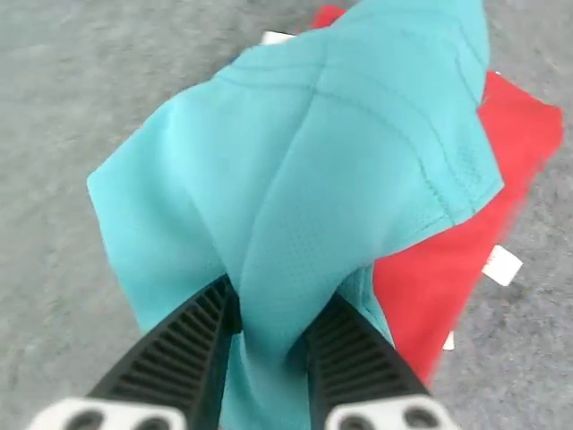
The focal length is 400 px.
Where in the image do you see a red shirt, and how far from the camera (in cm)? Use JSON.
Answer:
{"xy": [448, 259], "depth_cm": 19.1}

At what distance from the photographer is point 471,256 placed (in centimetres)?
19.0

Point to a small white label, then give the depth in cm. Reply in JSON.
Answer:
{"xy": [500, 264], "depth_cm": 19.1}

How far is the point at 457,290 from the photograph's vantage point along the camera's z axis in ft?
0.615

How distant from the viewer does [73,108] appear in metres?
0.286

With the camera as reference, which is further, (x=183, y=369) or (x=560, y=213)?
(x=560, y=213)

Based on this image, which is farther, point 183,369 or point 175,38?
point 175,38

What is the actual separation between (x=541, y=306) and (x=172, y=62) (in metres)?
0.284

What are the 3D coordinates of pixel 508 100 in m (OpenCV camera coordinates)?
(0.101, -0.054, 0.191)

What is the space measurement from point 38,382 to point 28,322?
0.039 m

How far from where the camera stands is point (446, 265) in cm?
19.0

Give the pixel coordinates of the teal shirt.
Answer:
[295,180]

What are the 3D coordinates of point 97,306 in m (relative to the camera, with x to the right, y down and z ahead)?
(-0.129, 0.059, 0.264)

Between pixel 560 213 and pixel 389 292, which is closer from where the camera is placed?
pixel 389 292

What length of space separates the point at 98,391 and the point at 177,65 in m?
0.249

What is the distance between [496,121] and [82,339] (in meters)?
0.272

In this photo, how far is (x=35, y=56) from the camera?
29.6cm

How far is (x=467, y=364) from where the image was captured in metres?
0.238

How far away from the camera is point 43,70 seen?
293mm

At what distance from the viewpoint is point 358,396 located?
8.2cm
